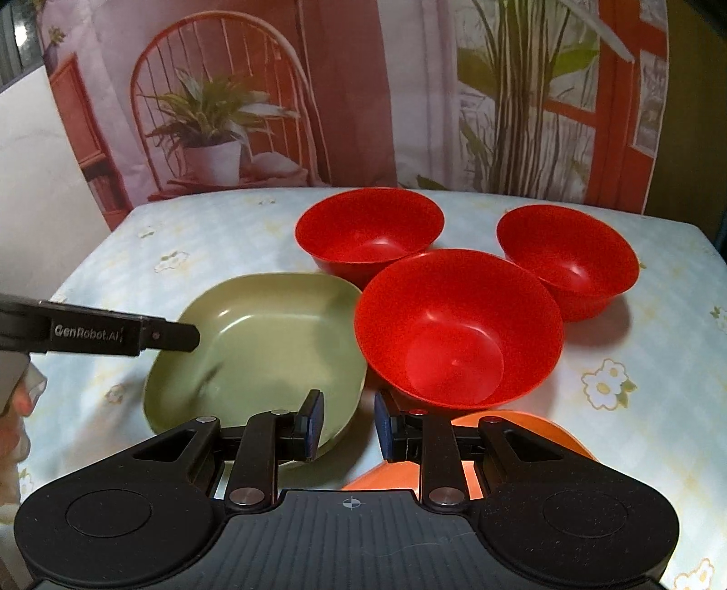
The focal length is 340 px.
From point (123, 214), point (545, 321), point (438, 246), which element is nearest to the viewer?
point (545, 321)

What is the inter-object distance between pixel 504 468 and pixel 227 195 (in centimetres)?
52.1

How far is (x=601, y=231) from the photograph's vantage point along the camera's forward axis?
0.718ft

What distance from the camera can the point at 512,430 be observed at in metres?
0.080

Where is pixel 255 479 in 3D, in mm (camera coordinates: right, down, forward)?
(-20, 33, 62)

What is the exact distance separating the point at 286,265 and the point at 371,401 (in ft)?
0.565

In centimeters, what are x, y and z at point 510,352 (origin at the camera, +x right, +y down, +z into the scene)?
(10.0, 2.1, 19.7)

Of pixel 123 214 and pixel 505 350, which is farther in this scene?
pixel 123 214

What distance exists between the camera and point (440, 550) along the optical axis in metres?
0.043

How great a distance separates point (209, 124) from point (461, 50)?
1.394 feet

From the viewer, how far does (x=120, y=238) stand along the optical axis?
0.447m

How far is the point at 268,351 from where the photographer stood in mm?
241

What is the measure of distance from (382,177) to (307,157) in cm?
12.7

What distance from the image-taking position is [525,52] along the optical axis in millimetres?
272

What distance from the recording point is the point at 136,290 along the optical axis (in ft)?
1.080

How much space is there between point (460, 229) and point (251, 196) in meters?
0.297

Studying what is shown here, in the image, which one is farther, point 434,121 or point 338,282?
point 434,121

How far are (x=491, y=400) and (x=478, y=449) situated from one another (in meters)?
0.104

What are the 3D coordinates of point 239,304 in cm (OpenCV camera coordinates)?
(-9.0, -1.1, 26.1)

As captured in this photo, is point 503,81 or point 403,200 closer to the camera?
point 403,200

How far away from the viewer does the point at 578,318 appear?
20.9 cm

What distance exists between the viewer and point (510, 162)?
0.398 metres

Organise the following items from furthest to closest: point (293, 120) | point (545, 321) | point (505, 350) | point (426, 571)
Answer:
1. point (293, 120)
2. point (505, 350)
3. point (545, 321)
4. point (426, 571)
